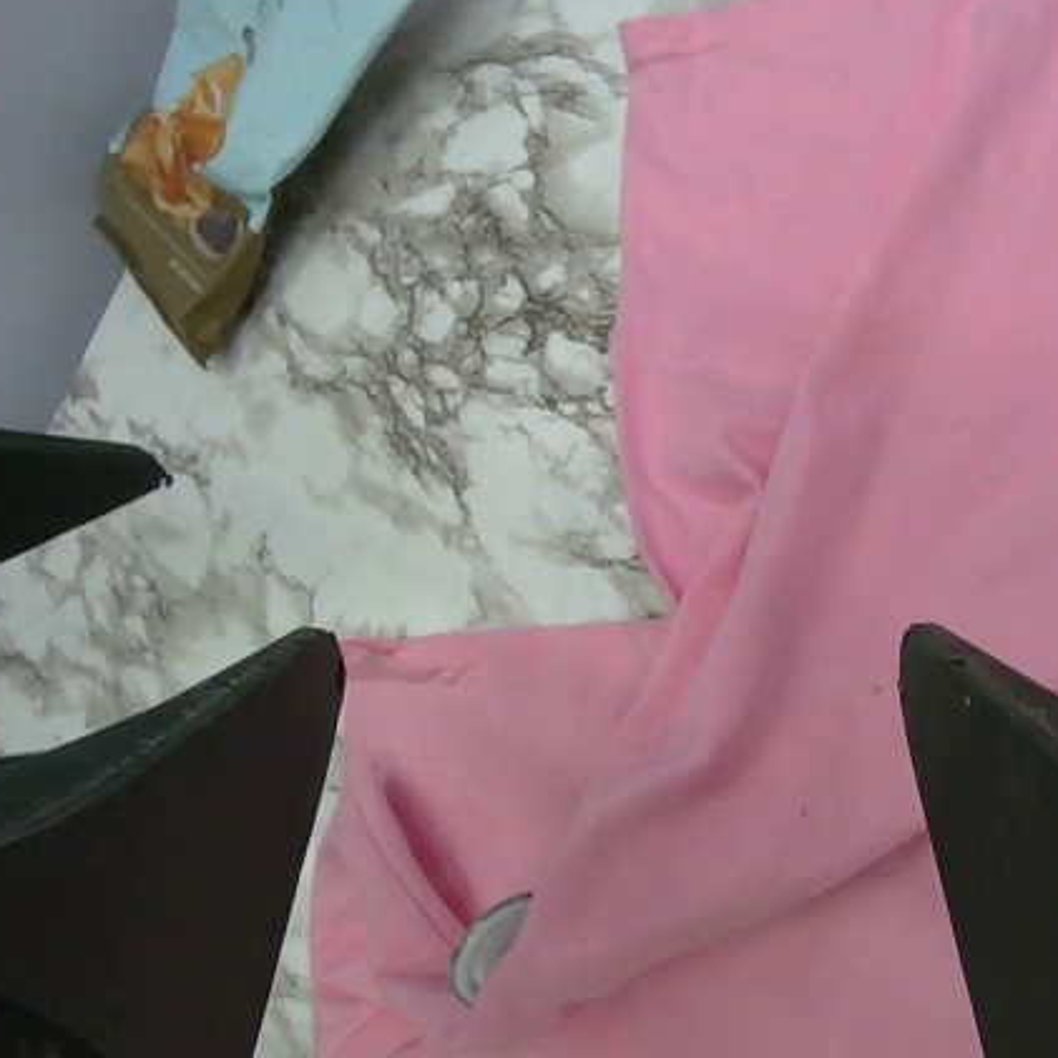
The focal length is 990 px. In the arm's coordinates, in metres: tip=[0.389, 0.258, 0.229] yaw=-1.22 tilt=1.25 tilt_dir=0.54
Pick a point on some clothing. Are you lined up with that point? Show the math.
Clothing: pixel (1036, 332)
Spot straight below the gripper: (941, 759)
Gap right in the image ≈ 0.048 m
Gap up in the image ≈ 0.140 m
Image right, in the arm's axes = (cos(yaw), sin(yaw)) = (cos(-1.22), sin(-1.22)) = (0.344, -0.939)
Image up, in the arm's axes = (-sin(yaw), cos(yaw)) = (0.939, 0.344)
Move = gap right × image right + gap up × image up = 0.048 × (0.344, -0.939) + 0.140 × (0.939, 0.344) = (0.148, 0.003) m
Goal = tip + move = (0.389, 0.258) + (0.148, 0.003) = (0.537, 0.261) m
Length of the move = √(0.148² + 0.003²) = 0.148 m
Lined up (within 0.02 m)? 0.148 ≥ 0.02, so no
